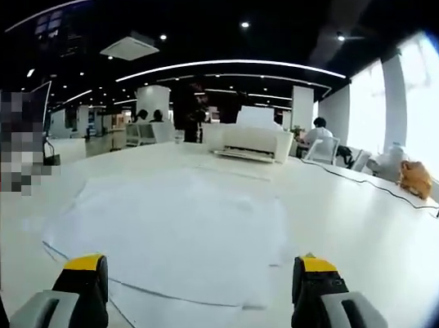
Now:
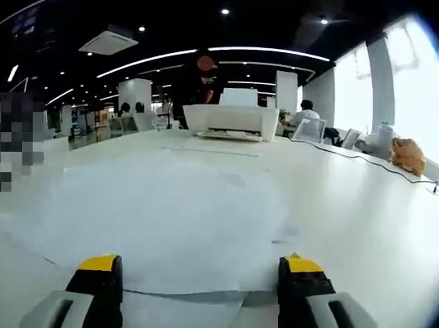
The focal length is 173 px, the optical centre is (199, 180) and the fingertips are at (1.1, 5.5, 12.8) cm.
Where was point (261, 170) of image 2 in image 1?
[271, 193]
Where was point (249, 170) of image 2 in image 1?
[260, 194]
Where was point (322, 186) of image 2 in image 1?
[328, 211]
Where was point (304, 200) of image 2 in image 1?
[308, 225]
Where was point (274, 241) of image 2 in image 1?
[272, 264]
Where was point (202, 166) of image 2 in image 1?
[215, 186]
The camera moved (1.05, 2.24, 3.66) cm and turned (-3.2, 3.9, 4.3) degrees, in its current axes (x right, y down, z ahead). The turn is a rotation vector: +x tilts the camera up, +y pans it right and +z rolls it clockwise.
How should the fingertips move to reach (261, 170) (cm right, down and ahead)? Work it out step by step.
In image 1: (271, 193)
Lens distortion: too large to triangulate
Depth by eye ≈ 32.4 cm
Right of the camera ≈ 12.1 cm
Down from the camera ≈ -2.1 cm
From the fingertips = (right, down, depth) - fingertips = (12.1, -2.1, 32.4) - (1.1, 5.5, 12.8) = (11.0, -7.6, 19.6) cm
Would the fingertips close on that exact spot? no
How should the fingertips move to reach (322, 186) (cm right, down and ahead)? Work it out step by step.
In image 1: (328, 211)
Lens distortion: too large to triangulate
Depth by eye ≈ 24.7 cm
Right of the camera ≈ 21.6 cm
Down from the camera ≈ 1.0 cm
From the fingertips = (right, down, depth) - fingertips = (21.6, 1.0, 24.7) - (1.1, 5.5, 12.8) = (20.5, -4.5, 11.9) cm
Would the fingertips close on that exact spot? no
